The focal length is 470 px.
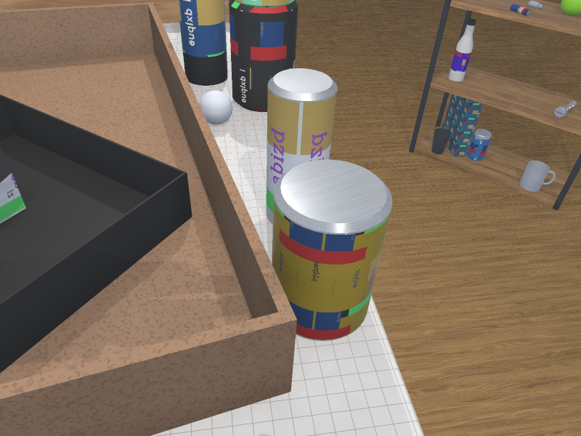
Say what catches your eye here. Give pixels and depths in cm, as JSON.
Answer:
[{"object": "can", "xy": [297, 123], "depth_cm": 34.8}, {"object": "ball", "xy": [216, 107], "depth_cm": 53.8}]

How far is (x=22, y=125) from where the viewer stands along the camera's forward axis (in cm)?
49.6

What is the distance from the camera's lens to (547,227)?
1714 mm

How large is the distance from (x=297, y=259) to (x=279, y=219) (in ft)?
0.09

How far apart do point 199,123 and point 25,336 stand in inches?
8.51

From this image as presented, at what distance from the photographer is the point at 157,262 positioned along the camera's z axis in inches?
15.04

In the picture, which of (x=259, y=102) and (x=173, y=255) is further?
(x=259, y=102)

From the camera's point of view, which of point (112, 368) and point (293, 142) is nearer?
point (112, 368)

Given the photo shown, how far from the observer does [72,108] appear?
0.57 metres

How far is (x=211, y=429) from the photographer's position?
282 millimetres

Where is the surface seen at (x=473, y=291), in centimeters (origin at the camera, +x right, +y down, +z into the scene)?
(57.1, 22.8, 146.0)

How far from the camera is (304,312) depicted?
0.31 meters

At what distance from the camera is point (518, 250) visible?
5.292 feet

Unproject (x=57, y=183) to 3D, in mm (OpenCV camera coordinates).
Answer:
(-226, -33, 453)

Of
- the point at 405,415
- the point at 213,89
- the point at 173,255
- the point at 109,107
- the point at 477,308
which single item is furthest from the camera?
the point at 477,308

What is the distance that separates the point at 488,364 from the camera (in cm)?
125.9

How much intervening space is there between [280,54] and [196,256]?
282mm

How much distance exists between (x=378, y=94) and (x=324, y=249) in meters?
2.39
